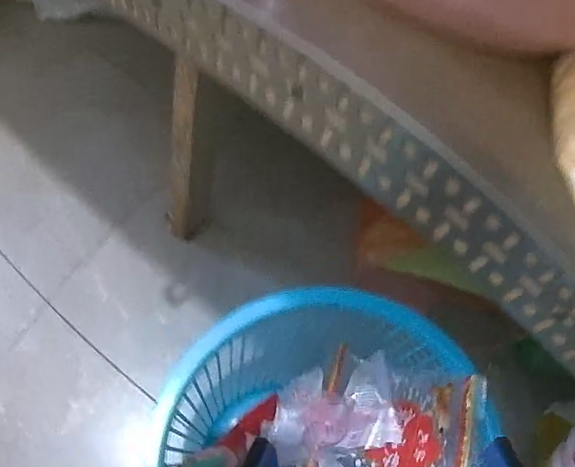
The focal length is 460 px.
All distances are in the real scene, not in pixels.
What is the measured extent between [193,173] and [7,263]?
269 millimetres

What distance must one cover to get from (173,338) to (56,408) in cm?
14.9

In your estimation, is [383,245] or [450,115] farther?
[383,245]

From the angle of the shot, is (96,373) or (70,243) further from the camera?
(70,243)

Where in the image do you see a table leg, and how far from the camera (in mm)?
(184, 150), 355 mm

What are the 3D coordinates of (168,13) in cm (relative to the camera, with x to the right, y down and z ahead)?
(-6.3, -11.3, 21.0)

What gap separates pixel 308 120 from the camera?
0.662 ft

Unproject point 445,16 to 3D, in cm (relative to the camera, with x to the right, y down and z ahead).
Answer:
(6.4, -10.0, 18.2)

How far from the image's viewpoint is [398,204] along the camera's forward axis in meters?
0.203

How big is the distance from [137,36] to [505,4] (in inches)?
24.18

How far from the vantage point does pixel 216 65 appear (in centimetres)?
21.7

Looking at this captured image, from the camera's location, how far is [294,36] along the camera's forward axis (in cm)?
18.9

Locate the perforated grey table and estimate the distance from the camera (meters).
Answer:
(375, 150), 0.192 meters

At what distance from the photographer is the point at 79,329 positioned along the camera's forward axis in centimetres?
45.5

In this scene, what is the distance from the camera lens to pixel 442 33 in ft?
0.645

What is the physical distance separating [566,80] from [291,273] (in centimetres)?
38.2

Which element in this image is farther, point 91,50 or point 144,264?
point 91,50

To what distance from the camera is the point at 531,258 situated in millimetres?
173

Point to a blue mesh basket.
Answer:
(195, 375)

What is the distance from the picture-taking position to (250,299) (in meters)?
0.506

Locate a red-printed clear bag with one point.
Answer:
[413,447]
